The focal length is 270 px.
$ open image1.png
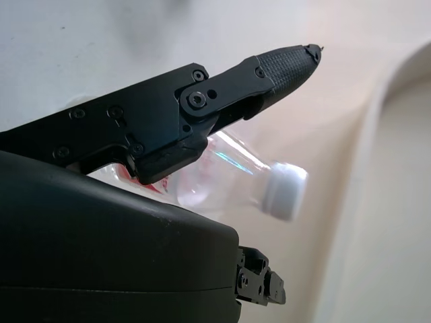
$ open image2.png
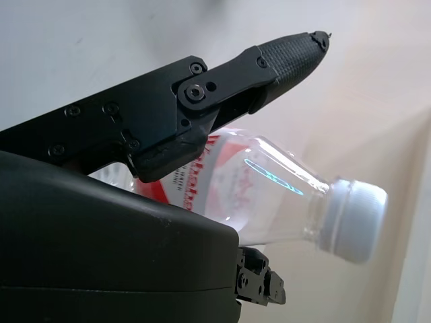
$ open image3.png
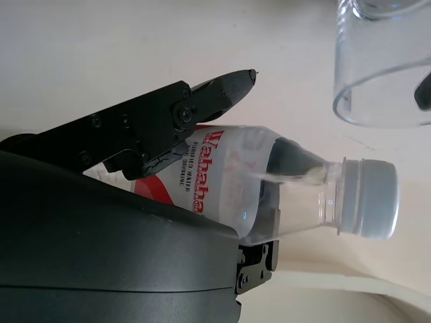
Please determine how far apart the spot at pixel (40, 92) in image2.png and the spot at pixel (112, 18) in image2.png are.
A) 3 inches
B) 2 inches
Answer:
A)
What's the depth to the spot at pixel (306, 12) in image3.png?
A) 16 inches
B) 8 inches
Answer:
B)
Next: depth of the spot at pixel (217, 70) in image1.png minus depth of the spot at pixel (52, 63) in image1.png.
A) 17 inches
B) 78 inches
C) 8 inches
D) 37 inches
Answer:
C)
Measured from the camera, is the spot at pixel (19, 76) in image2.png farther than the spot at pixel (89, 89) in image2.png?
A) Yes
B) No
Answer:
B)
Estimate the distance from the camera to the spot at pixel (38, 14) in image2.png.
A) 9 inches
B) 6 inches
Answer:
B)
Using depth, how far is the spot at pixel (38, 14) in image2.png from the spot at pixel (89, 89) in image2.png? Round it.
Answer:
2 inches
